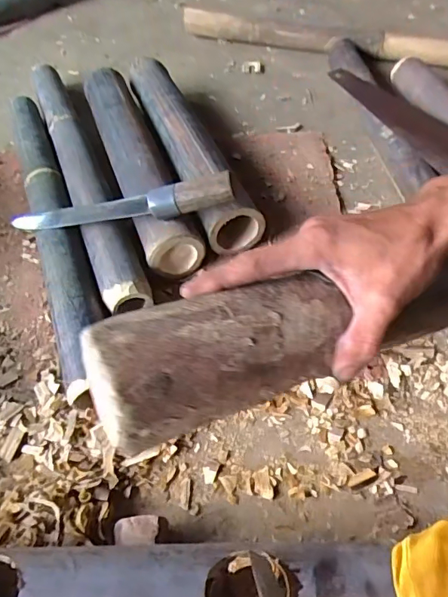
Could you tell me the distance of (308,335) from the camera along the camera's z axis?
10.63 inches

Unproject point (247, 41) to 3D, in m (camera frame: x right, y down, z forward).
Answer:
(0.050, -0.557, 1.021)

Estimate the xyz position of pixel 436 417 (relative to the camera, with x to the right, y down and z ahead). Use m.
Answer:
(0.232, 0.130, 0.515)

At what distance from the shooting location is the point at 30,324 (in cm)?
60.4

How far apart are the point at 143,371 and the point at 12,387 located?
372 millimetres

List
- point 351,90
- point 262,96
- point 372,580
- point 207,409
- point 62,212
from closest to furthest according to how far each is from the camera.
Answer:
point 207,409, point 372,580, point 62,212, point 351,90, point 262,96

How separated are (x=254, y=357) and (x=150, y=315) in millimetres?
61

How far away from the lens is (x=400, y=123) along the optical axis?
0.72m

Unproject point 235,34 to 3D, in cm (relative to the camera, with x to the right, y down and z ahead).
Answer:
(2.5, -57.1, 101.9)

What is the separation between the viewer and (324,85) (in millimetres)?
904

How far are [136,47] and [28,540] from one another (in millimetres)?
1016

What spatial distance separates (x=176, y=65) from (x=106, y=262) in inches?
24.77

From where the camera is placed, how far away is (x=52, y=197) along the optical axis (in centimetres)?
66.7

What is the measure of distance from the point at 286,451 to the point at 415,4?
39.97 inches

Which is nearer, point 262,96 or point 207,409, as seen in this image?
point 207,409

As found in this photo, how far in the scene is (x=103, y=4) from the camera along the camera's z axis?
122.4 cm

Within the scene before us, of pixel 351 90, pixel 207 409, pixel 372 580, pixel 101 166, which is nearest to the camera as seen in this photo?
pixel 207 409

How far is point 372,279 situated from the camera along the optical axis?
10.50 inches

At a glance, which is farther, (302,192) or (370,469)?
(302,192)

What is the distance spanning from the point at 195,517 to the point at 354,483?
0.16m

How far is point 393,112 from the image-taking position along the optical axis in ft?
2.44

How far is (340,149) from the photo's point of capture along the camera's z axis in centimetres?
79.1
